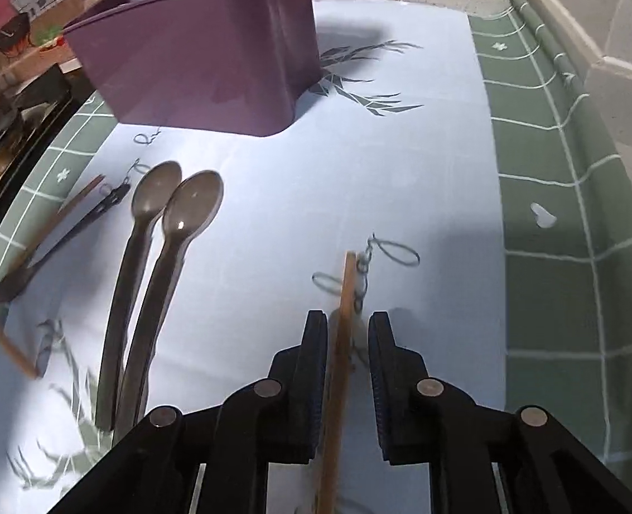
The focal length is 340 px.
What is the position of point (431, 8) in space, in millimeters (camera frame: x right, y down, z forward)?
(118, -264, 280)

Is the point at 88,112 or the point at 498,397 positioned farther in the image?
the point at 88,112

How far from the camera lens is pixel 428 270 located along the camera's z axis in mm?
143

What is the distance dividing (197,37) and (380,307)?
6.40 inches

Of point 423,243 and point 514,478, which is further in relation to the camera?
point 423,243

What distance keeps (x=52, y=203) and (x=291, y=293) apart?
22.3 cm

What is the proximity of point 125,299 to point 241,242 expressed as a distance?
7.1 centimetres

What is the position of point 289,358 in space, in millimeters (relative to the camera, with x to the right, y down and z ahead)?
(-8, 29, 94)

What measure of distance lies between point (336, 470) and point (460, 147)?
6.81 inches

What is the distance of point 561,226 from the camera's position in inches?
5.51

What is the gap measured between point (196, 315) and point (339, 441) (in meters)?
0.084

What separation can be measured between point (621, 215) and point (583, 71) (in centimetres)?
10.1

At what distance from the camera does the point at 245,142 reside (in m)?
0.205

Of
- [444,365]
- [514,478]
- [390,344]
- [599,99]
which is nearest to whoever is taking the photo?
[514,478]

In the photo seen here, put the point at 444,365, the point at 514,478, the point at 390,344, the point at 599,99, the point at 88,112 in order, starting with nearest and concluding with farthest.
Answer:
the point at 514,478 < the point at 390,344 < the point at 444,365 < the point at 599,99 < the point at 88,112

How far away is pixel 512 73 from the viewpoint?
0.671 feet

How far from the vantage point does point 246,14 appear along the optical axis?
13.2 cm

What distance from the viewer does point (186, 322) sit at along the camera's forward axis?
0.149 m

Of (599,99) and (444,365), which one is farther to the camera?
(599,99)

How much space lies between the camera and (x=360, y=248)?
0.154 metres

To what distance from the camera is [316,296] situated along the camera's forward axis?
0.147 meters

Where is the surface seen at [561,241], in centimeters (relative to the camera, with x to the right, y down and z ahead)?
(11.9, -0.6, 13.6)

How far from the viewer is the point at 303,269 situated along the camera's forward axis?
15.4 cm
